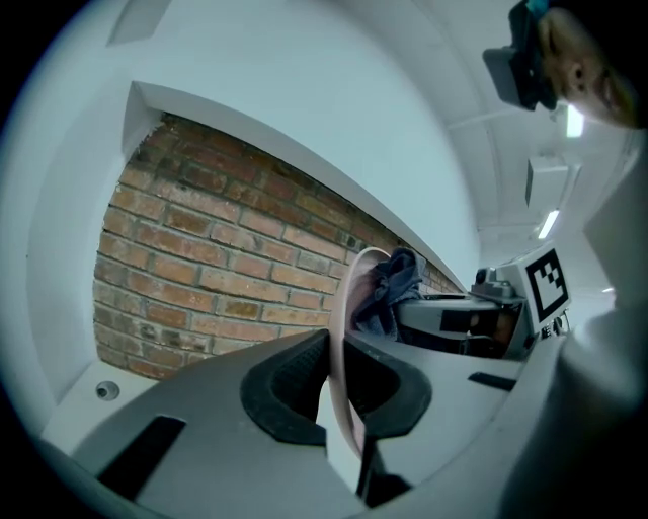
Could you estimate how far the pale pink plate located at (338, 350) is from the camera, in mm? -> 96 mm.
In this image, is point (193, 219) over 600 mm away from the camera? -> No.
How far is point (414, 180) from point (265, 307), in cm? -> 70.3 cm.
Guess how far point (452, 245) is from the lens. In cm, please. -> 86.5 cm.
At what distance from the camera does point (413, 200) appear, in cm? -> 52.9 cm.
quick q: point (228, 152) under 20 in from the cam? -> Yes.
